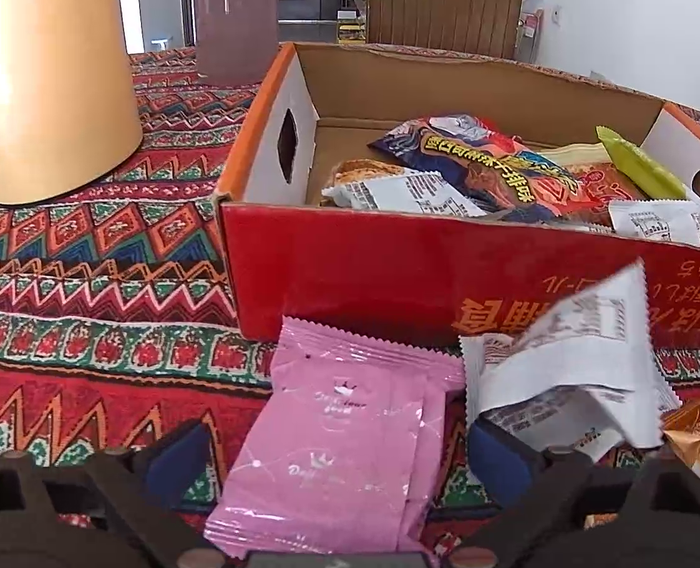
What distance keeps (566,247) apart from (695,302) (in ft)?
0.292

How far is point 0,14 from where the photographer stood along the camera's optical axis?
0.609 feet

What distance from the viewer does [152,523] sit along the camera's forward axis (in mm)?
64

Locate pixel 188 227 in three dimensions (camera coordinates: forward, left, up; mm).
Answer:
(251, 90, 33)

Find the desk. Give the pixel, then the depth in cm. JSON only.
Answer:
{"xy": [53, 294], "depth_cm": 20.9}

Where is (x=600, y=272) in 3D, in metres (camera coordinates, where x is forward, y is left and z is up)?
(0.161, -0.096, 0.005)

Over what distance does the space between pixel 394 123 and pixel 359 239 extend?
231 millimetres

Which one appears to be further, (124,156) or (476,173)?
(124,156)

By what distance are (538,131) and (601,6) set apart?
1.409 meters

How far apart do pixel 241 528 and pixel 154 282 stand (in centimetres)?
13.7

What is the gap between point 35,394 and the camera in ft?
0.537

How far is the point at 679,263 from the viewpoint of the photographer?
0.156 meters

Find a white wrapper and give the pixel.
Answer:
[564,369]

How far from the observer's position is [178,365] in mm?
182

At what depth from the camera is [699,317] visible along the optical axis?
0.180 metres

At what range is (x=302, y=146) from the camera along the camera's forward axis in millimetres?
285

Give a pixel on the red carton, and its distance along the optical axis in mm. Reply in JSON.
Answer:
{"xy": [377, 282], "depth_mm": 167}

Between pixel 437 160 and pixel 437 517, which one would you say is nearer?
pixel 437 517

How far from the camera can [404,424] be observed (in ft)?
0.477
